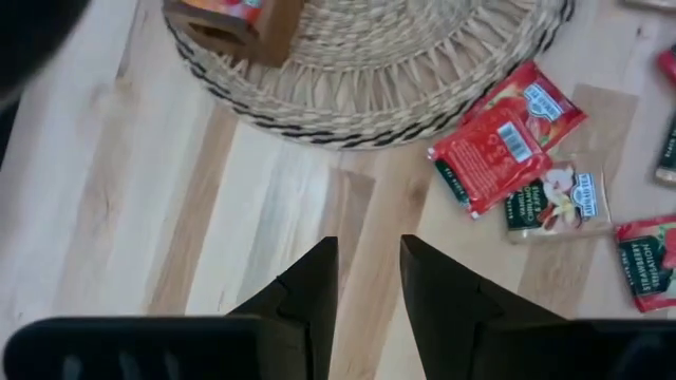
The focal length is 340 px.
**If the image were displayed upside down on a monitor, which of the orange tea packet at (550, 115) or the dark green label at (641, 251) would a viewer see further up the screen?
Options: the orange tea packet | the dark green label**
the dark green label

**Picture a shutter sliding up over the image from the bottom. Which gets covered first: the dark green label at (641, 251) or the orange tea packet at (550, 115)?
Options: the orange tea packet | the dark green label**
the dark green label

